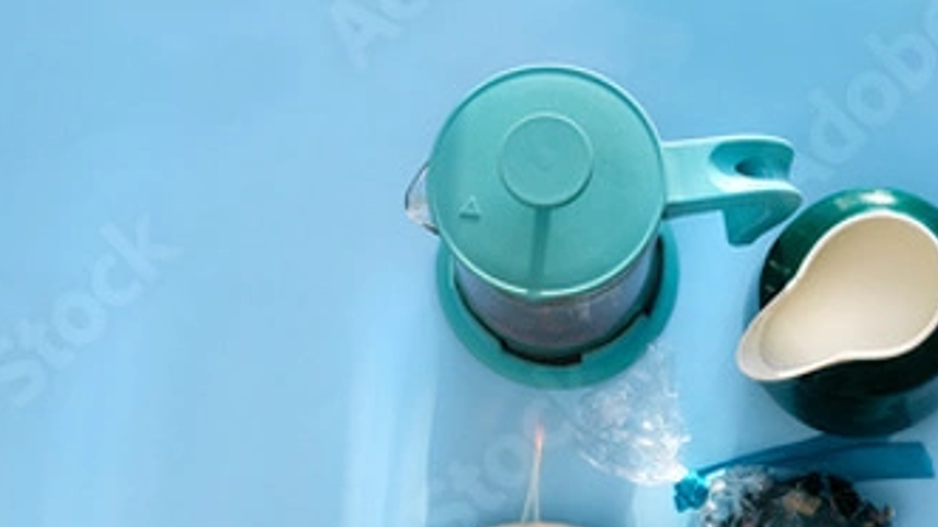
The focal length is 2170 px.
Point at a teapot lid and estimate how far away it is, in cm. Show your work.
Pixel: (548, 182)
Endpoints: (429, 199), (661, 165)
Size in pixels = √((661 - 429)² + (199 - 165)²) = 234 px
True size ≈ 8.3 cm
Distance from the camera = focal length · true size / size in pixels = 2170 · 8.3 / 234 = 77.0 cm
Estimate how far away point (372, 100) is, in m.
0.904
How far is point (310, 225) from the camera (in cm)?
90.2
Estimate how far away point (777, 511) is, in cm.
85.3
